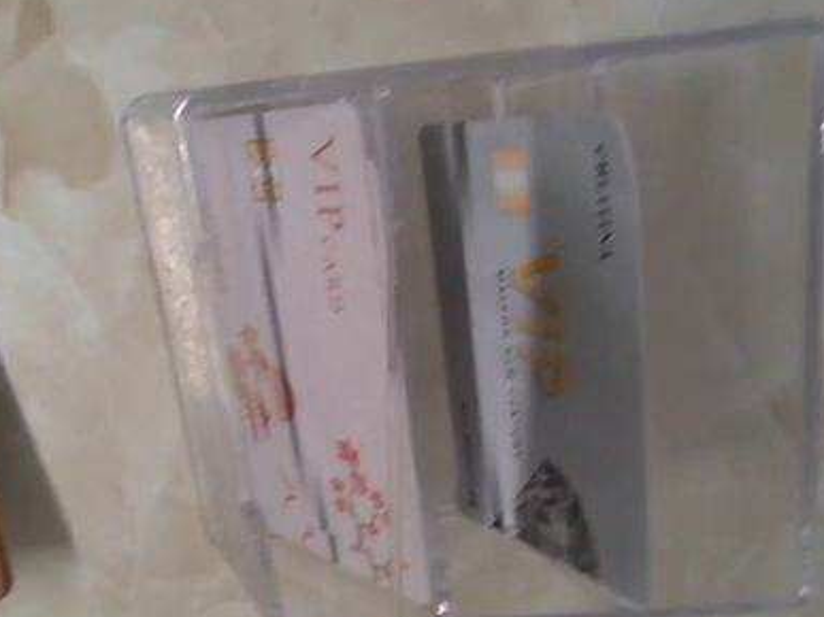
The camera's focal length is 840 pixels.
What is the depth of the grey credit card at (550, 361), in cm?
15.6
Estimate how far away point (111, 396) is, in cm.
19.4
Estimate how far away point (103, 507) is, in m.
0.201
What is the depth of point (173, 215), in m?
0.184
